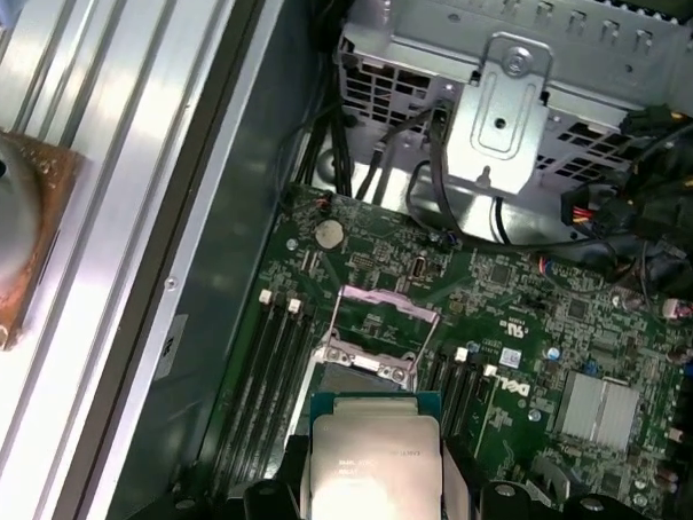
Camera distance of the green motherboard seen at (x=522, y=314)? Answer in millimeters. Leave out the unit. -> 314
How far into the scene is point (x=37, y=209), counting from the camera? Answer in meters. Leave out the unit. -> 0.331
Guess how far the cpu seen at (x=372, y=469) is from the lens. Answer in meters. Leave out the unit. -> 0.145
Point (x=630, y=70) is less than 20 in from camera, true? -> Yes
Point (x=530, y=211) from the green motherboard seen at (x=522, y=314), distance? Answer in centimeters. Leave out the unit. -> 7.8
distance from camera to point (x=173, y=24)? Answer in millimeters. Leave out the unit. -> 361
